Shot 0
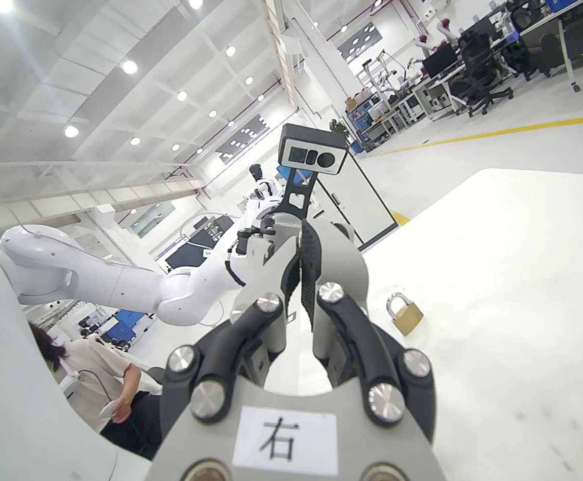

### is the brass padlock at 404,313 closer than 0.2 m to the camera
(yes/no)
no

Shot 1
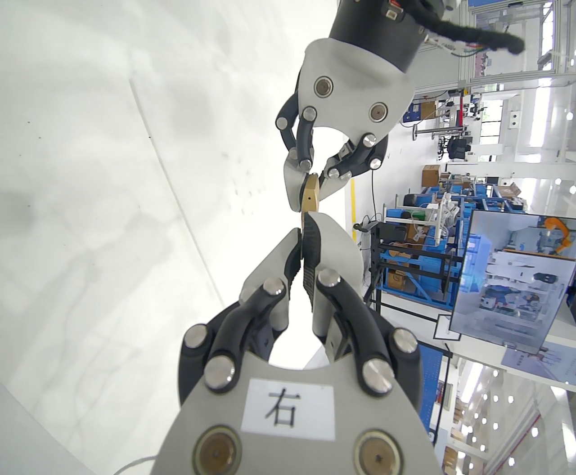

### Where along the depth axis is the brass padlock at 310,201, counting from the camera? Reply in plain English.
I'd estimate 0.16 m.

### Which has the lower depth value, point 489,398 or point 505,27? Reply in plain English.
I'd say point 505,27.

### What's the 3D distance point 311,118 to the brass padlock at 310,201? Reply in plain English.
Around 0.06 m, point to point.

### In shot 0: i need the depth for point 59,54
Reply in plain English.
Close to 2.39 m.

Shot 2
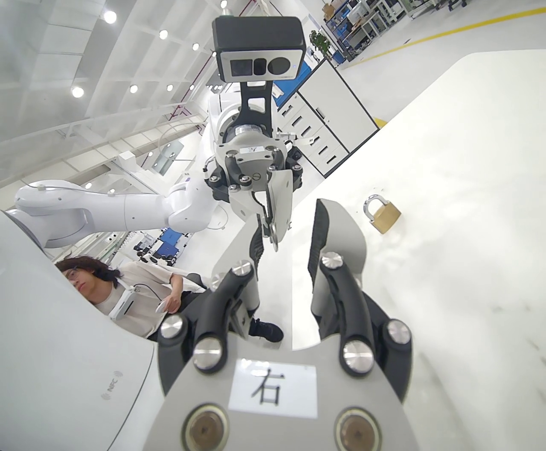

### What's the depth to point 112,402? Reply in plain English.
Maybe 0.25 m.

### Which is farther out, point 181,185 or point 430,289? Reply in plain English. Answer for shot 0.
point 181,185

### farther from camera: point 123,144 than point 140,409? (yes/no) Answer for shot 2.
yes

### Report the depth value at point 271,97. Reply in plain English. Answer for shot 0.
6.21 m.

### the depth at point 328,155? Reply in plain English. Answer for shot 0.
Roughly 0.24 m.

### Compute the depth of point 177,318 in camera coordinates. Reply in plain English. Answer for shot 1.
About 0.26 m.

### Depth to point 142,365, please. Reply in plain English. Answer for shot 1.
It's roughly 0.24 m from the lens.

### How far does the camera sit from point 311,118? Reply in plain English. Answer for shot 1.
Looks like 0.14 m.

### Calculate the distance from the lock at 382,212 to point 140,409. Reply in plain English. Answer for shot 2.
approx 0.48 m

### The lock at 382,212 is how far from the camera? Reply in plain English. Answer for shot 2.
Approximately 0.31 m.

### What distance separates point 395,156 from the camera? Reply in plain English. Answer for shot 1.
It's 3.61 m away.

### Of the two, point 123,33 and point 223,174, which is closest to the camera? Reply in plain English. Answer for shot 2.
Point 223,174 is closest.

